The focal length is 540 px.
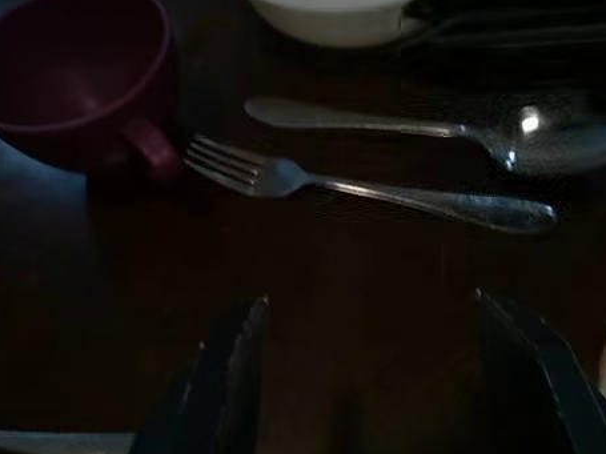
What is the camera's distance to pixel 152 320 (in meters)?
0.247

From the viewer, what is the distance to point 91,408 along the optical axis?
0.228 m

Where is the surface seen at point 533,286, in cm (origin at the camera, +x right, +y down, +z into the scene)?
(9.9, 2.6, 23.0)

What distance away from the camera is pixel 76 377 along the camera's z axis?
9.31 inches

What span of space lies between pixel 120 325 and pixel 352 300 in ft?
0.344

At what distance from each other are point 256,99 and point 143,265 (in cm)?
11.3

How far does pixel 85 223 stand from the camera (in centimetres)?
28.1

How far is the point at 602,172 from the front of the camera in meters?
0.252

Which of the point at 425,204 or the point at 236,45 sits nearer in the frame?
the point at 425,204

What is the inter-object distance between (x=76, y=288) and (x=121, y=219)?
0.041 meters

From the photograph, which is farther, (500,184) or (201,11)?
(201,11)

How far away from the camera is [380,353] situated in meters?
0.225

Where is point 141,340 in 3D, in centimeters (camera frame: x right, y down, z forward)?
(-7.1, 5.0, 24.2)

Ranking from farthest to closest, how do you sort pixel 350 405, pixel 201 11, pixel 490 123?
pixel 201 11, pixel 490 123, pixel 350 405

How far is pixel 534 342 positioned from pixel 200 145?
0.240 m

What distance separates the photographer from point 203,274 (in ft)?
0.840

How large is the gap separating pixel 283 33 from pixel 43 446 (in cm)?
25.4

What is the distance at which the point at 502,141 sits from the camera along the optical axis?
0.262m

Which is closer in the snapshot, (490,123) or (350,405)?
(350,405)

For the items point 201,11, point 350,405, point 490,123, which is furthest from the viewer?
point 201,11

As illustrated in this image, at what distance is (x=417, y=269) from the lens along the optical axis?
0.242 meters

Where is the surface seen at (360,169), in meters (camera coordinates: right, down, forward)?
(0.029, -0.029, 0.275)

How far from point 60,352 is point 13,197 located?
0.327 ft
